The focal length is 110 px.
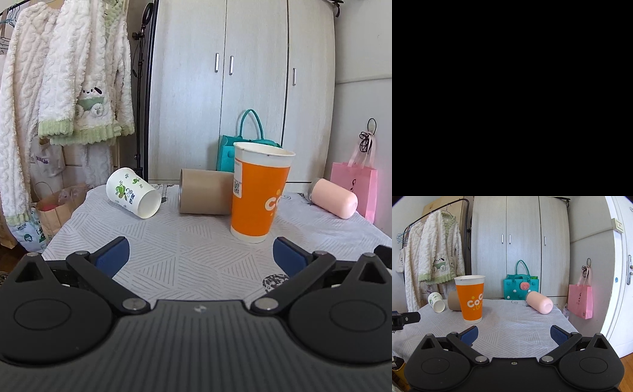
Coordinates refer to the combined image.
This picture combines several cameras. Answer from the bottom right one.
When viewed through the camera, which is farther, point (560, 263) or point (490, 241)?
point (560, 263)

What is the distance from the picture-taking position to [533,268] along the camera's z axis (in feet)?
3.535

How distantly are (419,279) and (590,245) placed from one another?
53.91 inches

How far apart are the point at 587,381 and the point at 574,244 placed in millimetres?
1312

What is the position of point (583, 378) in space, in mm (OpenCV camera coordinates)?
(32, 35, 34)

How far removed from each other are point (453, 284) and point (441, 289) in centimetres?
34.3

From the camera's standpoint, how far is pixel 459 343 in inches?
2.71

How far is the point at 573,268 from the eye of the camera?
1069mm

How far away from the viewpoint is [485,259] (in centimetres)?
101.2

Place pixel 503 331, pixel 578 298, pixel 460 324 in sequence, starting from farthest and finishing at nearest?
pixel 578 298 > pixel 460 324 > pixel 503 331

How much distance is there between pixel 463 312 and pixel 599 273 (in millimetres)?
899

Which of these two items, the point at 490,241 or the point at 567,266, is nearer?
the point at 490,241

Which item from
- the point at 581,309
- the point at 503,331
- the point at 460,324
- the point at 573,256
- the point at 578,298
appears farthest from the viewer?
the point at 573,256

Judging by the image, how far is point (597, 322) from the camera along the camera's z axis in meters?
0.669

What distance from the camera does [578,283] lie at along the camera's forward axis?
2.897 ft

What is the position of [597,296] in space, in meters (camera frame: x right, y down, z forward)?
(0.643, -0.040, 0.681)

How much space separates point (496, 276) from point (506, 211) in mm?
692

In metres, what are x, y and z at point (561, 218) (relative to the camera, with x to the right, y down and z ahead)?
(0.535, -0.920, 0.913)

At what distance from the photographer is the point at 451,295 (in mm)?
357

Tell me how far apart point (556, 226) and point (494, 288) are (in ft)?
3.121

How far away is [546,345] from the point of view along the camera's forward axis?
23.1 cm

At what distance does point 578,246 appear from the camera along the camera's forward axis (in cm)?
90.1

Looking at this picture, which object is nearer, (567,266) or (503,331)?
(503,331)
